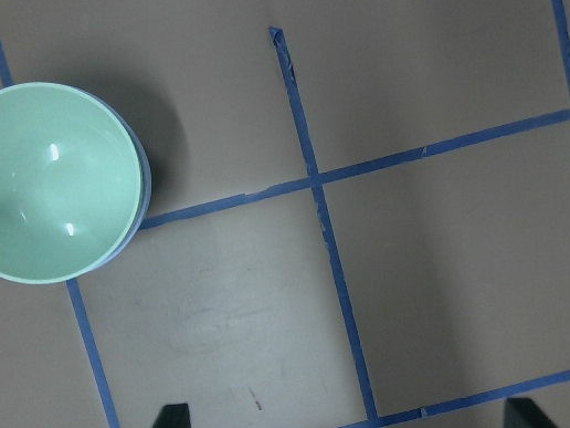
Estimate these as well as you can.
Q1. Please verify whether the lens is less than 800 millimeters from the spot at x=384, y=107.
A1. Yes.

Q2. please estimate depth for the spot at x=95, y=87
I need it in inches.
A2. 18.2

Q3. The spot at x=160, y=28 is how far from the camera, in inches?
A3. 17.9

